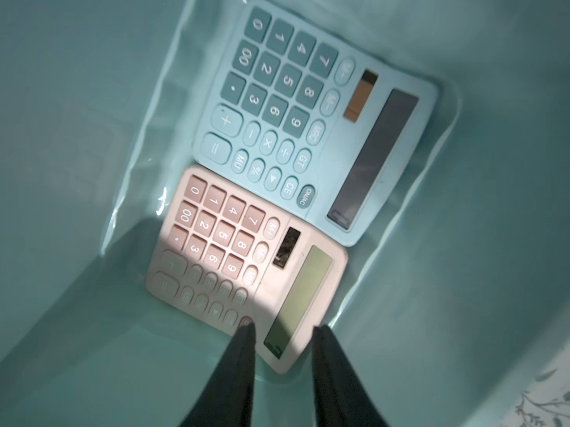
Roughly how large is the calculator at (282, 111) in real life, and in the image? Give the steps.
Real size ≈ 14.7 cm
Opposite edges: (214, 78), (402, 170)
Apparent size = √((402 − 214)² + (170 − 78)²) = 209 px
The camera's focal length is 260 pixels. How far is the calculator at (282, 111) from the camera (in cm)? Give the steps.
Depth = focal length × real size / apparent size = 260 × 14.7 / 209 = 18.3 cm
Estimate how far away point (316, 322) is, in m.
0.207
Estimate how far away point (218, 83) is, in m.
0.187
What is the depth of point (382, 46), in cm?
17.2
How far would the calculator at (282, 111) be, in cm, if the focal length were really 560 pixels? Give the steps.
Depth = focal length × real size / apparent size = 560 × 14.7 / 209 = 39.4 cm
